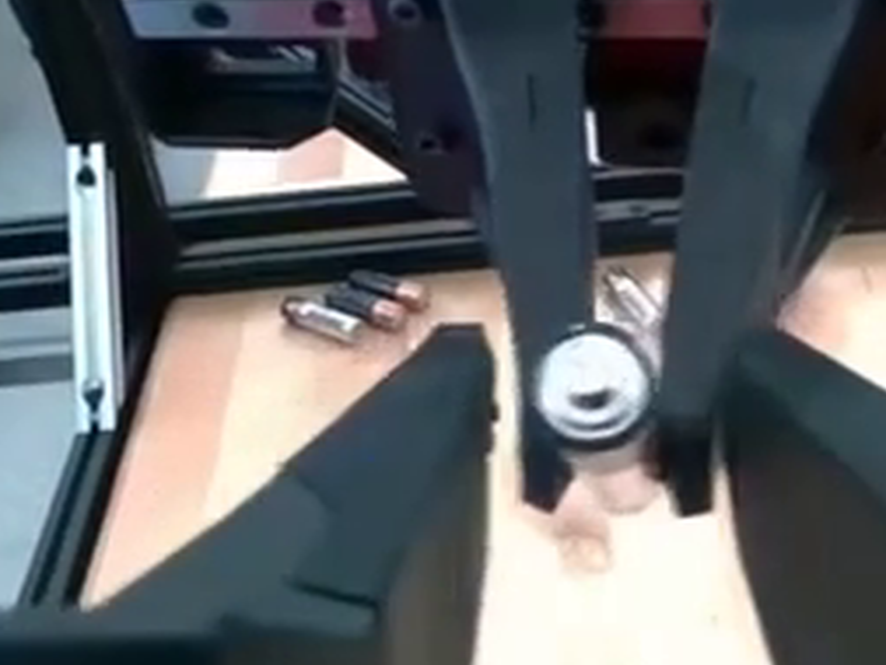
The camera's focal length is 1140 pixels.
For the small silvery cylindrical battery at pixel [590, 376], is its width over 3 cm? No.
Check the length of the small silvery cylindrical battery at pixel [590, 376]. About 1.7 cm, I think.
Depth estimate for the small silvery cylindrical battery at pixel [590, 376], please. It's roughly 11.4 cm from the lens.
